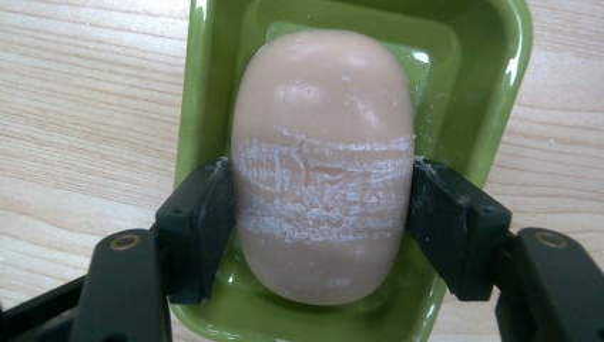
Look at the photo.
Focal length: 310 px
In the picture, would the peach oval soap bar be moved right or left to get to the green soap dish @ (457, 43)? right
Should the peach oval soap bar go down or up in the frame in order to reach the green soap dish @ (457, 43)? up
Fingers open to 7 cm. Is the peach oval soap bar narrow enough for them? yes
